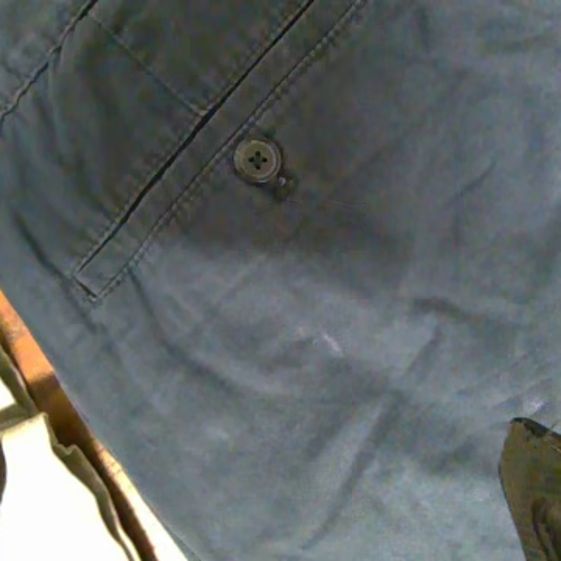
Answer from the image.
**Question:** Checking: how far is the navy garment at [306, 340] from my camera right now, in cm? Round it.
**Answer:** about 17 cm

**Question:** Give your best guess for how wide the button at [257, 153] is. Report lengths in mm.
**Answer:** about 15 mm

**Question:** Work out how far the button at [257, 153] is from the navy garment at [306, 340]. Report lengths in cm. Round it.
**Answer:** about 6 cm

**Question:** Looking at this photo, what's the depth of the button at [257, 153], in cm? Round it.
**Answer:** about 16 cm

